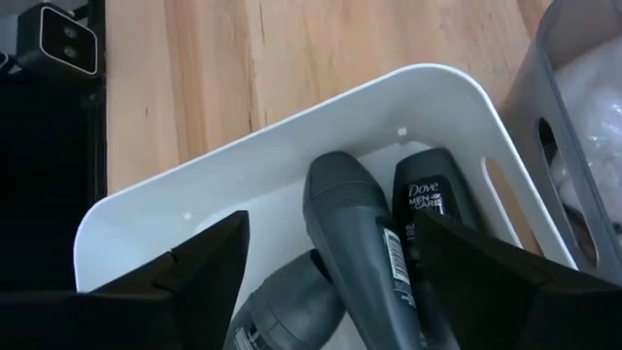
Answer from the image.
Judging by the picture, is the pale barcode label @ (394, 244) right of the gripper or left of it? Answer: Right.
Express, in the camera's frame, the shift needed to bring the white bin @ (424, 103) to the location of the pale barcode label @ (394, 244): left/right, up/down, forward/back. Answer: Left: 0.016 meters, down: 0.062 meters, back: 0.007 meters.
